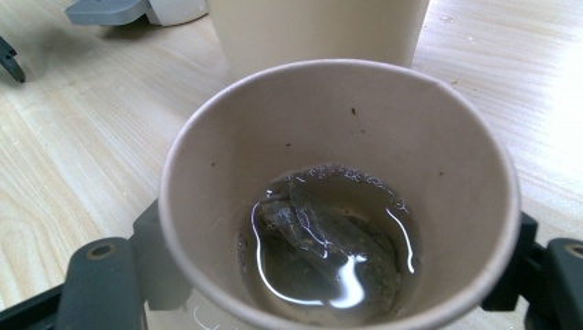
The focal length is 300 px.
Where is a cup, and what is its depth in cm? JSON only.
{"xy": [274, 32], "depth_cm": 15.7}
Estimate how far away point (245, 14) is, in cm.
15.6
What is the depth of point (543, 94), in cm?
18.7
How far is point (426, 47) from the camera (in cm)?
23.0
